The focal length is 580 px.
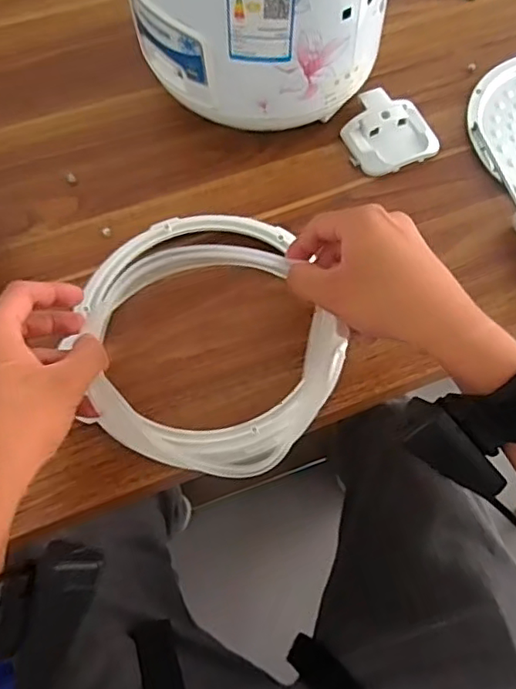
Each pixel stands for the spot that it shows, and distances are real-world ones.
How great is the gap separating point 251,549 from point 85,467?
2.450ft

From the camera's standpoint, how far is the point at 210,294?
0.455m

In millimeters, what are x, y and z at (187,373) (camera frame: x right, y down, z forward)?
(-50, 21, 430)

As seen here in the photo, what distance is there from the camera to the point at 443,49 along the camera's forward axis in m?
0.557

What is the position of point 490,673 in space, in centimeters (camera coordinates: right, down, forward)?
(19.1, 26.8, 46.3)

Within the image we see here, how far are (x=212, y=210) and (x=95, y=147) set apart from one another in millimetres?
127

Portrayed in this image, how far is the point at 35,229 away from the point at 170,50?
17.6cm

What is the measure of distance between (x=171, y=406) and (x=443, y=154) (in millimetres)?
320

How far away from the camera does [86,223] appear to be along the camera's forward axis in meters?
0.491

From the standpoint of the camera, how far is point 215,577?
1064mm

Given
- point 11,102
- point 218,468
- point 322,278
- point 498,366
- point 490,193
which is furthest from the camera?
point 11,102

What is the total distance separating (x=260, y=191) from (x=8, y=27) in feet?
1.054

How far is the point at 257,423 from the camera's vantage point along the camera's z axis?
39.2 centimetres

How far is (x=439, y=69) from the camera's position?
544 mm

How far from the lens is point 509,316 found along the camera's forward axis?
1.440 feet

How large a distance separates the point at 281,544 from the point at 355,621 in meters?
0.561

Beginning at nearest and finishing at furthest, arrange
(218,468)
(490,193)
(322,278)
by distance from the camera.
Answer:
(322,278), (218,468), (490,193)

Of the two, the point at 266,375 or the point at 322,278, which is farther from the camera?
the point at 266,375

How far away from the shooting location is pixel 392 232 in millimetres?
331

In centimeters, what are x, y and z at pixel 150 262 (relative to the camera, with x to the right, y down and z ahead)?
(-7.6, -6.0, 42.8)

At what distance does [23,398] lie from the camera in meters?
0.312

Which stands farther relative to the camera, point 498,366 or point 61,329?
point 61,329

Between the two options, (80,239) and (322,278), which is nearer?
(322,278)
